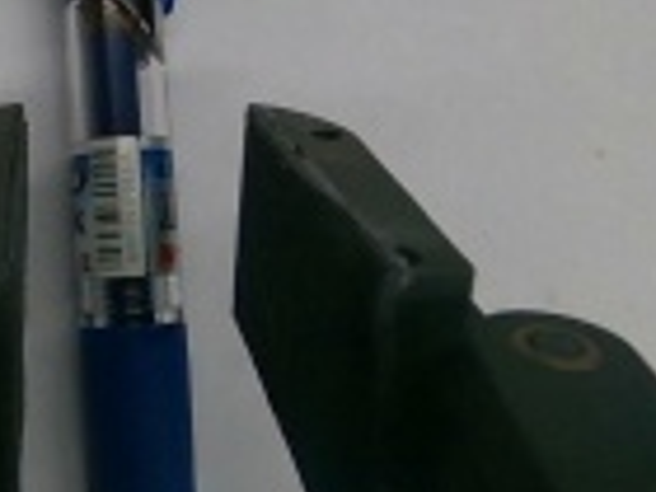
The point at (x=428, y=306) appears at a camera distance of 3.1 inches.
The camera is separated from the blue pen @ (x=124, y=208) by 3.9 inches.
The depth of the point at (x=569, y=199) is 6.0 inches.
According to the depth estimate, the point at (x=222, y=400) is 4.9 inches from the camera.
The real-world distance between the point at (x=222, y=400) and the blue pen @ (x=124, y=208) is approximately 1.3 inches.
